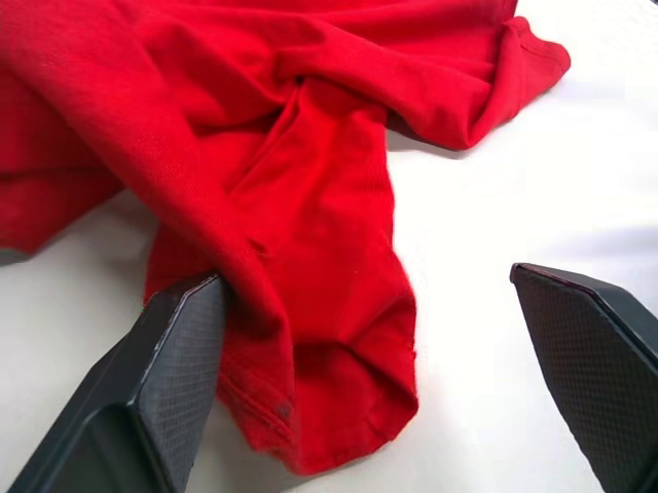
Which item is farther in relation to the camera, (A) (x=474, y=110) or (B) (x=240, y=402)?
(A) (x=474, y=110)

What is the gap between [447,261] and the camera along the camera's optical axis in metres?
0.159

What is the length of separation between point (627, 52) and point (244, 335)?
0.415m

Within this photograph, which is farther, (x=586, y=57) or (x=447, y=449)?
(x=586, y=57)

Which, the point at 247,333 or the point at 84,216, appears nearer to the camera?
the point at 247,333

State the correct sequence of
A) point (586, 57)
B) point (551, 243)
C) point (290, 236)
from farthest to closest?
point (586, 57) → point (551, 243) → point (290, 236)

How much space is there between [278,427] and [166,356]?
0.038m

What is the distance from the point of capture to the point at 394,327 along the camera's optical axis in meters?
0.114

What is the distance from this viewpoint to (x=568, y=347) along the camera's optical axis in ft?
0.256

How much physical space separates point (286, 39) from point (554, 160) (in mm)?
155

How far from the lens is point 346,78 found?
0.573 ft

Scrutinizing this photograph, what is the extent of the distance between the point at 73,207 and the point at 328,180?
3.38 inches

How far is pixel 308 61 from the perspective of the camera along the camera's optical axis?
167 millimetres

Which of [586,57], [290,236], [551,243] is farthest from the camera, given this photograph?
[586,57]

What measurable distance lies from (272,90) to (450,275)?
0.099m

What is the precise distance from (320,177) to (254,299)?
0.068 m

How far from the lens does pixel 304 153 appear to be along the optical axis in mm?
147

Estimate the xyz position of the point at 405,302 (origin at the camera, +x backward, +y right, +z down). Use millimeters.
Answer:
(-118, 22, 17)

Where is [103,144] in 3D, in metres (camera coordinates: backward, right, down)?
(-0.084, -0.047, -0.021)

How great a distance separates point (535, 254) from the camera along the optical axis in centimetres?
17.1

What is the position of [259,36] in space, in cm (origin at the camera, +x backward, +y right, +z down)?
(-15.9, -2.7, -8.3)

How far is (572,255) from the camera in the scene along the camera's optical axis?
0.579 ft

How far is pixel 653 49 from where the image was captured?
36.3 cm
